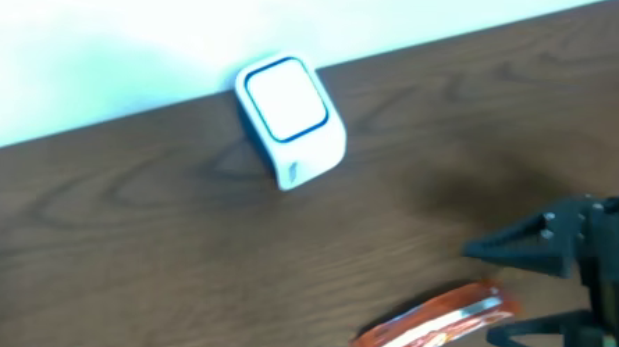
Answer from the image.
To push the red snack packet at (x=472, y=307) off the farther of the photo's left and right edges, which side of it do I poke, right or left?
right
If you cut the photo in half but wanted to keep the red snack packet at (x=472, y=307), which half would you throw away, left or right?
left
